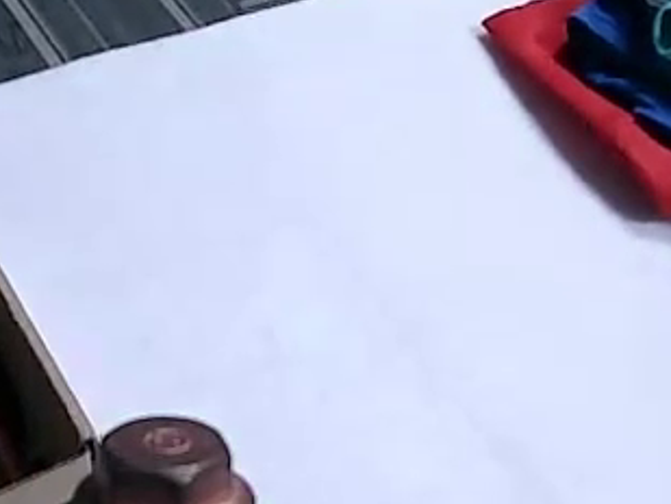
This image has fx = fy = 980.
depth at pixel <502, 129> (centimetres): 46.3
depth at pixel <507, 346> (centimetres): 38.4
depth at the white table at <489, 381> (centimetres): 37.2
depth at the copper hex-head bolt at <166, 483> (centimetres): 11.5
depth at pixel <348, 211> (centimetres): 41.4
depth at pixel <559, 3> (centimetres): 51.2
